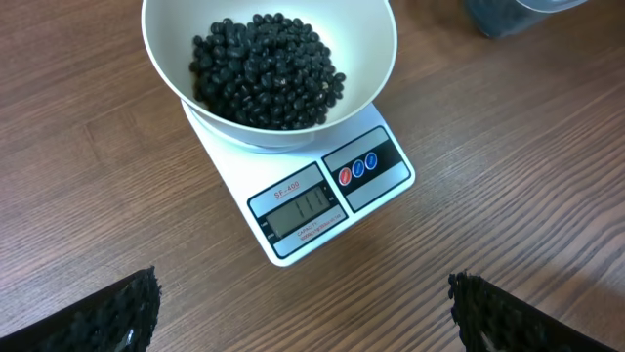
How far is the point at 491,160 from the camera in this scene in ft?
1.078

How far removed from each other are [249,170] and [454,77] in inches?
9.86

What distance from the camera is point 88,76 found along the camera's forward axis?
282 mm

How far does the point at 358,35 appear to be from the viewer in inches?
10.16

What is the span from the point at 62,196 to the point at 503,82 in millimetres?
450

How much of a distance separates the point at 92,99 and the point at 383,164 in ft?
0.866

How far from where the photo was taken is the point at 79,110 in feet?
0.892

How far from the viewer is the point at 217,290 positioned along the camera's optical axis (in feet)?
0.826

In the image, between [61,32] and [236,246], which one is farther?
[61,32]

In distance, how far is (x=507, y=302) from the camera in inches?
2.97

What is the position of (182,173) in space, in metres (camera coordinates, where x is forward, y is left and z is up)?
(0.272, 0.113, 0.003)

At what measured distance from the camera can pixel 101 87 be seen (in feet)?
0.921

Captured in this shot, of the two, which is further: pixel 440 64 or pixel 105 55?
pixel 440 64

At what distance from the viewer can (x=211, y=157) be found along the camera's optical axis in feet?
0.863

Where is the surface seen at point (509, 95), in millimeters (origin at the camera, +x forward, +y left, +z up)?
(357, -221, 93)

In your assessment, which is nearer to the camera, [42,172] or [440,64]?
[42,172]

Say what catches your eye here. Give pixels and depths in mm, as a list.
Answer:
- scale [382,125]: 292 mm

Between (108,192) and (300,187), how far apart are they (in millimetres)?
157
